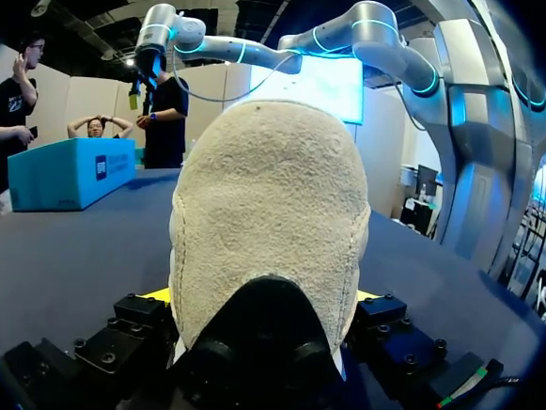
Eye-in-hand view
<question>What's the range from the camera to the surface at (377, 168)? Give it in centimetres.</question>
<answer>Approx. 240.9 cm</answer>
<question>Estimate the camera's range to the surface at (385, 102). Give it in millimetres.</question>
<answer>Approx. 2145 mm</answer>
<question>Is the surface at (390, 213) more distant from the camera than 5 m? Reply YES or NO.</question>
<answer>NO</answer>
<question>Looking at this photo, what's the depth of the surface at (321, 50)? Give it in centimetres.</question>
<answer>Approx. 49.1 cm</answer>
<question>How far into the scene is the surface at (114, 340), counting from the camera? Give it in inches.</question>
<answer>Approx. 1.4 in</answer>
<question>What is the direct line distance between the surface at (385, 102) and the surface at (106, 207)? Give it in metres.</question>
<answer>Approx. 3.003 m</answer>
